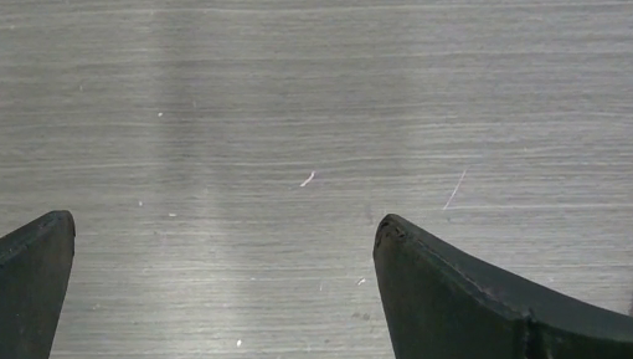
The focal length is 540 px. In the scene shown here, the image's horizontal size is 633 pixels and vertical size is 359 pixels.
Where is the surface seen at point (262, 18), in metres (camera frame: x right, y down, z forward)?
(-0.035, -0.102, 0.335)

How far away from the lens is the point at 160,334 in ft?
1.092

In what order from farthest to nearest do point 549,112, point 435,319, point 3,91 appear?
point 549,112
point 3,91
point 435,319

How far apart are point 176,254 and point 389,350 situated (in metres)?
0.147

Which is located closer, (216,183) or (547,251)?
(216,183)

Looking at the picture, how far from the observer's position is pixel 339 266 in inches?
13.67

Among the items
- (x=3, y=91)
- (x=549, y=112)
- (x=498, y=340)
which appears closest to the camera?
(x=498, y=340)

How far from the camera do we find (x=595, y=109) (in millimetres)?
366

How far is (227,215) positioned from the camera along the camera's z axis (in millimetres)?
336

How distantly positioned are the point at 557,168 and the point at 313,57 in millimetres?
169

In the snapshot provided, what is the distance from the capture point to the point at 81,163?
32.2 centimetres

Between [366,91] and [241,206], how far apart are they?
0.352 ft

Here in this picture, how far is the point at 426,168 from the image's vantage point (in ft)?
1.156

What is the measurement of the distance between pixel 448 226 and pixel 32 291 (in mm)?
283

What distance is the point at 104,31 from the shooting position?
32.1 centimetres

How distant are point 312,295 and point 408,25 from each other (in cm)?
18.0

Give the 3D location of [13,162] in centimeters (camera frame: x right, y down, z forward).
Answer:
(-19.3, -1.1, 31.6)

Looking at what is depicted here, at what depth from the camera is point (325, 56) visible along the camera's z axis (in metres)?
0.341

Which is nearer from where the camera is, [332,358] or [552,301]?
[552,301]

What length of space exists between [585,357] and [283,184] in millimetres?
278

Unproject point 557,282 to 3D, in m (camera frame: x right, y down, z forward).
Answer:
(0.149, 0.064, 0.366)

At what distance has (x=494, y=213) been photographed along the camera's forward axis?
0.359 m
